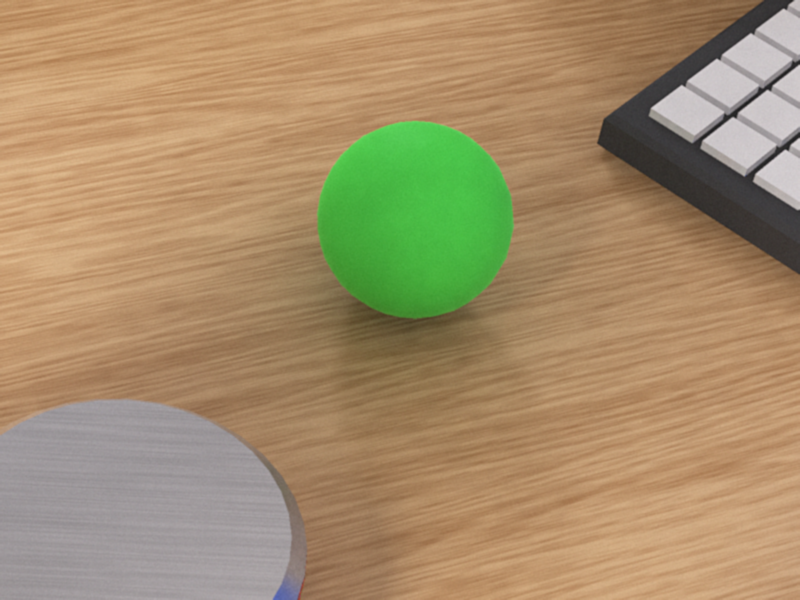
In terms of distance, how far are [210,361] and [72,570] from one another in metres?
0.11

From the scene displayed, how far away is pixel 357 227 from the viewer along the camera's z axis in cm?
57.3

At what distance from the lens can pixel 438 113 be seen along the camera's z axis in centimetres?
66.7

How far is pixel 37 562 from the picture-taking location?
1.600 ft

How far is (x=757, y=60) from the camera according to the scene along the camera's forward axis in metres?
0.68

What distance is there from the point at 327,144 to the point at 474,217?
0.298 feet

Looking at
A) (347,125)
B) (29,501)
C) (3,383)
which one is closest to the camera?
(29,501)

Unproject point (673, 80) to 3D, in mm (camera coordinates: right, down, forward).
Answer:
(83, -67, 671)

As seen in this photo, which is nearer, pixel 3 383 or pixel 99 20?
pixel 3 383

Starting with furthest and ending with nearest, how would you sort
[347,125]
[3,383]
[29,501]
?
1. [347,125]
2. [3,383]
3. [29,501]

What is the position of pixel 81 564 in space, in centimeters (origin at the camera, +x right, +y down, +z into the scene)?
(-7.0, 5.8, 48.9)

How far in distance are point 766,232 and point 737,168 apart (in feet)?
0.07

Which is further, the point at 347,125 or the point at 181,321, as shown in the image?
the point at 347,125

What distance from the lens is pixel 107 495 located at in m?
0.50

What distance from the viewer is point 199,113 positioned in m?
0.65

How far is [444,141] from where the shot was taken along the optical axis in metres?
0.58

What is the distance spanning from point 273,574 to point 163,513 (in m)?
0.03

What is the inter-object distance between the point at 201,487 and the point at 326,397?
7.9cm

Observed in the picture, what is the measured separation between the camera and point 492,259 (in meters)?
0.58

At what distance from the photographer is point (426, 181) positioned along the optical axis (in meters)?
0.57

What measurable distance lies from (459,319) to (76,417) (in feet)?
0.43

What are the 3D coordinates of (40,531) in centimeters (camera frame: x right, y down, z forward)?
(-8.0, 5.2, 49.4)

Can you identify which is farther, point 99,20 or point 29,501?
point 99,20
